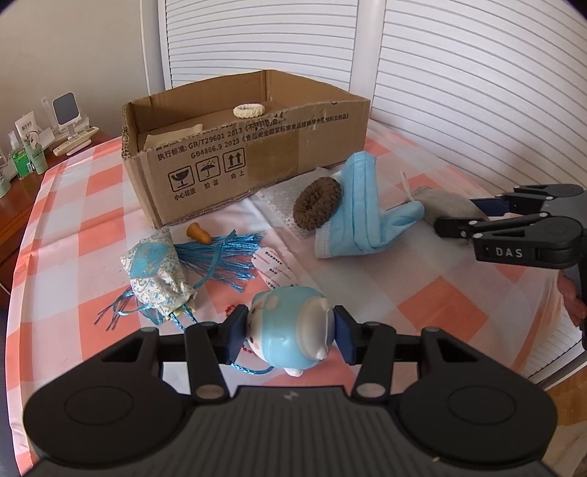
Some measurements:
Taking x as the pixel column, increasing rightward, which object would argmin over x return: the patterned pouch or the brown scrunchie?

The patterned pouch.

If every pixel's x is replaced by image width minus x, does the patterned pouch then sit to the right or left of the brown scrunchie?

Right.

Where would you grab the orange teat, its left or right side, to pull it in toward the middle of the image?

Right.

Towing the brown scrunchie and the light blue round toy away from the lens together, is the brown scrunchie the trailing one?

No.

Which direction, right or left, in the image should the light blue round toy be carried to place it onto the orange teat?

Left.

